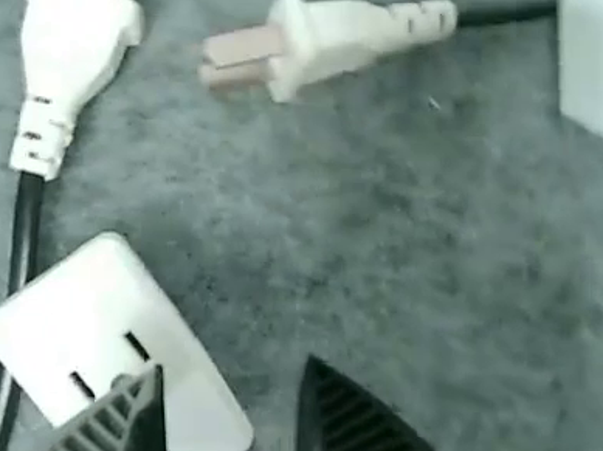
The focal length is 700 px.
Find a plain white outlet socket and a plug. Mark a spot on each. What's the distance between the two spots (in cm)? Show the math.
Plain white outlet socket: pixel (93, 321), depth ≈ 12.5 cm
Plug: pixel (79, 30), depth ≈ 13.7 cm
Gap in the image plane ≈ 5.6 cm
Depth gap = 13.7 − 12.5 = 1.2 cm
Distance = √(gap in the image plane² + depth gap²) = √(5.6² + 1.2²) = 5.7 cm
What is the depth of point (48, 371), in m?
0.13
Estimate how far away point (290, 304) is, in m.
0.15
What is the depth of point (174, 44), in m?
0.15
